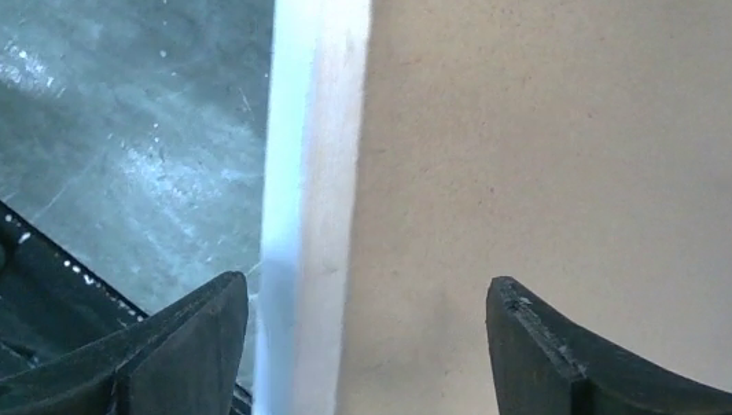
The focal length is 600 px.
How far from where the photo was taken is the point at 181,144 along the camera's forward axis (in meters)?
0.322

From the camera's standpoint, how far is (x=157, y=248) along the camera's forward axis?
33.4 centimetres

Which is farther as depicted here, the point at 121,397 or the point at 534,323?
the point at 534,323

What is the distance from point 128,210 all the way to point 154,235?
0.062 feet

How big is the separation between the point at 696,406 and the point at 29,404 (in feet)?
0.242

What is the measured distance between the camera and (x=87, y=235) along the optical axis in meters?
0.331

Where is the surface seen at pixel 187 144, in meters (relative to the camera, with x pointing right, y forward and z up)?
(-0.095, 0.322, 0.033)

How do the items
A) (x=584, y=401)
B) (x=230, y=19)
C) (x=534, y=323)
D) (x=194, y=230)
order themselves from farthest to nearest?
(x=194, y=230), (x=230, y=19), (x=534, y=323), (x=584, y=401)

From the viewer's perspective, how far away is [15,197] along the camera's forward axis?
325 mm

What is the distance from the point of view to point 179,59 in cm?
31.2

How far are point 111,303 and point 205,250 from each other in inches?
2.39

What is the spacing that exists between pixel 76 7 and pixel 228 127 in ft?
0.309

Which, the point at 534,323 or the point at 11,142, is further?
the point at 11,142

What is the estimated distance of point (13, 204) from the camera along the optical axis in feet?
1.068

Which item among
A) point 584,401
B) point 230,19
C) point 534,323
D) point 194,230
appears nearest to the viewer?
point 584,401

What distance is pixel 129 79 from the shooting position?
31.3cm

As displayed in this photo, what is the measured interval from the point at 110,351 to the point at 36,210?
270 millimetres

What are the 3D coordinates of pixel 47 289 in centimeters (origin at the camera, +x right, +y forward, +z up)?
(-17.6, 33.5, -4.5)

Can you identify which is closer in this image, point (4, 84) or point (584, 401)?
point (584, 401)

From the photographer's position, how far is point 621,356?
90mm

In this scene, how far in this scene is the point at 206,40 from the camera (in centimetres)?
31.0

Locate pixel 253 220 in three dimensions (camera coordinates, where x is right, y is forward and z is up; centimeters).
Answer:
(-6.2, 33.4, -0.7)

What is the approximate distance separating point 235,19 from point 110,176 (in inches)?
4.22
